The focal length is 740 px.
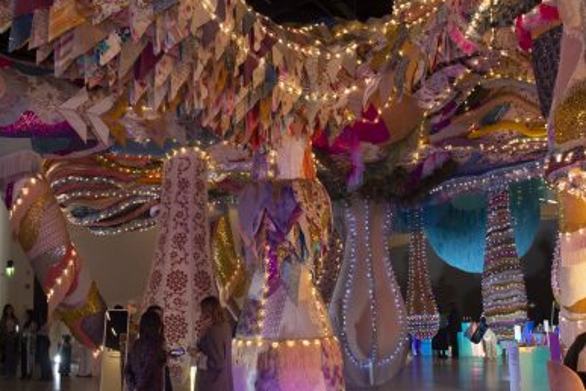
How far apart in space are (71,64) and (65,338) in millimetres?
10390

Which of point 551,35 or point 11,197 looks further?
point 11,197

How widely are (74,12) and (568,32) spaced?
2805 millimetres

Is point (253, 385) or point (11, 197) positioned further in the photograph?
point (11, 197)

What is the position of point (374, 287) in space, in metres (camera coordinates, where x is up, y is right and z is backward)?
(-1.15, 1.02, -9.24)

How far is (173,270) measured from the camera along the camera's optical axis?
20.3 feet

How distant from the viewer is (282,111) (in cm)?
571

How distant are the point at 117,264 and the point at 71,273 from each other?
7.96 meters

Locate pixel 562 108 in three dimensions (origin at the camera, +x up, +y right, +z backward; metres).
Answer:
(0.49, 1.52, -4.22)

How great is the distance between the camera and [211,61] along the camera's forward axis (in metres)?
4.48

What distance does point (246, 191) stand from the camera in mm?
6382

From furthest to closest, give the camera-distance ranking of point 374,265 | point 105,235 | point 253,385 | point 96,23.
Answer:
point 105,235 → point 374,265 → point 253,385 → point 96,23

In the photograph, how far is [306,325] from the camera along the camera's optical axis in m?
6.03

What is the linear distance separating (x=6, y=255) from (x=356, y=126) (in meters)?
9.12

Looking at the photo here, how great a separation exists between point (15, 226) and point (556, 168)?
5203mm

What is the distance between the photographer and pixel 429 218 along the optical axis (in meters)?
11.1

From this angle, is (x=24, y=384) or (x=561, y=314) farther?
(x=24, y=384)

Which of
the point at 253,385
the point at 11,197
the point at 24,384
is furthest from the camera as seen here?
the point at 24,384

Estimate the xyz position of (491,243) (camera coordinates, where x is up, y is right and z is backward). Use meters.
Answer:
(-0.64, 2.64, -9.85)

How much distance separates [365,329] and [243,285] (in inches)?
80.7

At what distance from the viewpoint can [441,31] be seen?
5.35 meters

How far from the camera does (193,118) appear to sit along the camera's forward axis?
5.79 meters

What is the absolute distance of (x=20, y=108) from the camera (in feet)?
21.3
